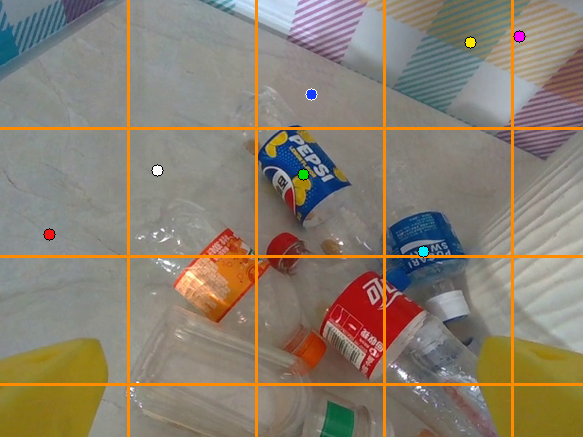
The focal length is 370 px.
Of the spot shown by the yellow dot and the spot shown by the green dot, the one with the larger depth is the spot shown by the yellow dot.
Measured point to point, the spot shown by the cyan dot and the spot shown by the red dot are 296 millimetres apart.
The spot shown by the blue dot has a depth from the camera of 475 millimetres.
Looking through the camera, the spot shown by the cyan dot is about 306 millimetres away.
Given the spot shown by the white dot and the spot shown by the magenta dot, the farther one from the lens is the spot shown by the magenta dot.
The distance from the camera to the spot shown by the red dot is 281 millimetres.
